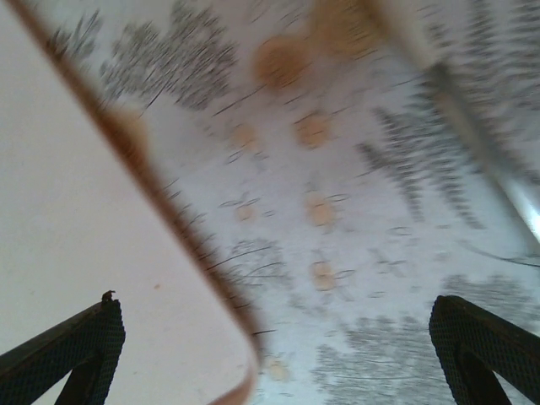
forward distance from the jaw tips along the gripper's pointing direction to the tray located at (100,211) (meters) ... 0.106
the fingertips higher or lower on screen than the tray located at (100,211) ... lower
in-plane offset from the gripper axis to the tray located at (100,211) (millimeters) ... left: 107 and down: 22
